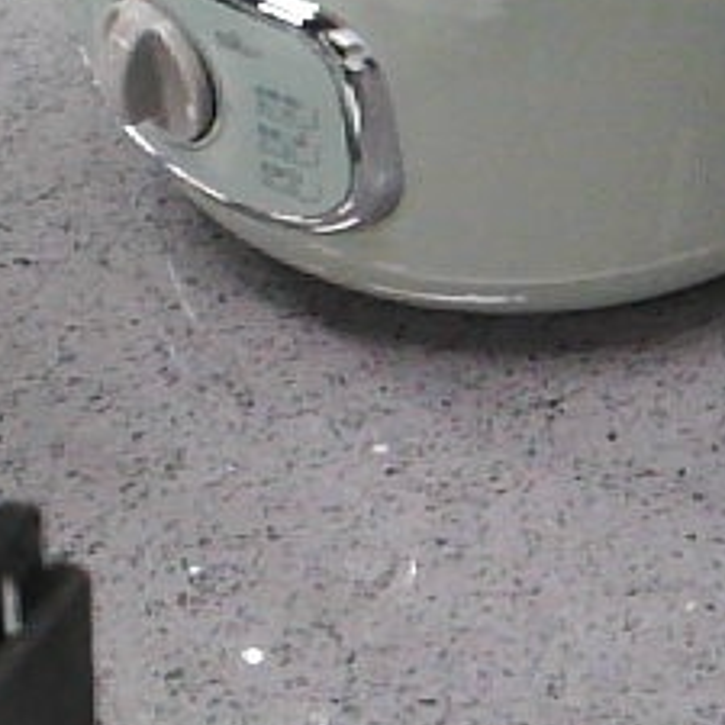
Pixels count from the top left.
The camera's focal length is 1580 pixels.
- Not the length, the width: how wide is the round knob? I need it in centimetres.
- roughly 3.7 cm
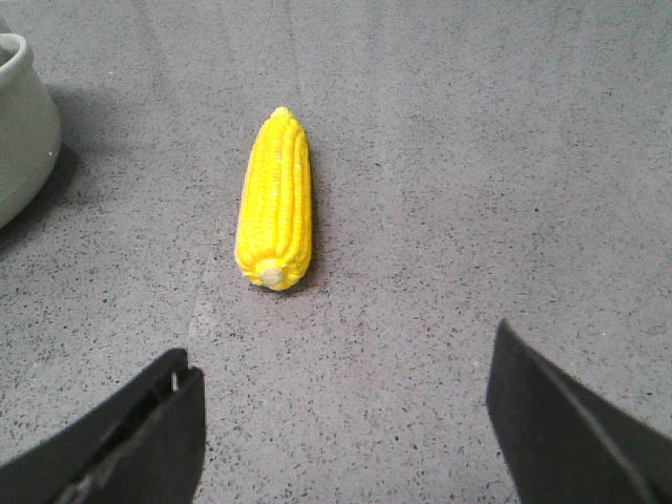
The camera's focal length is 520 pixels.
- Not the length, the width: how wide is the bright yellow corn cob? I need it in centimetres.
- roughly 4.6 cm
